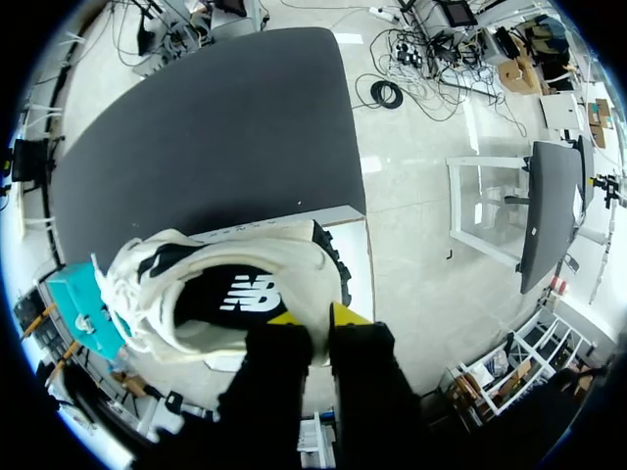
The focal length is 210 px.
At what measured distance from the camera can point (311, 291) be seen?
10.3cm

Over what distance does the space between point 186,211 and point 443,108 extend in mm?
1560

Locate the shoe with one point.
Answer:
(186,284)

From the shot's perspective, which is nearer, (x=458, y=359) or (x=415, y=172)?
(x=415, y=172)

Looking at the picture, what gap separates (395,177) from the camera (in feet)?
3.781

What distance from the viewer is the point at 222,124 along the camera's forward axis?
1.030ft

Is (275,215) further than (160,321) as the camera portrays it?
Yes

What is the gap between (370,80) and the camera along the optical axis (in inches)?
38.20

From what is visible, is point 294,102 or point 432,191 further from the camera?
point 432,191

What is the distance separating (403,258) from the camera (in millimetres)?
1300

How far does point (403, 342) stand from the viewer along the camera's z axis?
5.047ft

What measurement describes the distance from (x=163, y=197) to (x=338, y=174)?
1.175 feet

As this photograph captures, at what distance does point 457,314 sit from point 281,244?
2.133m

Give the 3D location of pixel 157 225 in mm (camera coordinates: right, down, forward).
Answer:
(-348, -11, 348)

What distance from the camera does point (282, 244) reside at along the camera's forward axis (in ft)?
0.433

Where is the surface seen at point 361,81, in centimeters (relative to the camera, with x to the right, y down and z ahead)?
(26.2, -88.4, 97.1)

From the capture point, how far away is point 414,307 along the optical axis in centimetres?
143.5

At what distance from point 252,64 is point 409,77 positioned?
3.870 ft
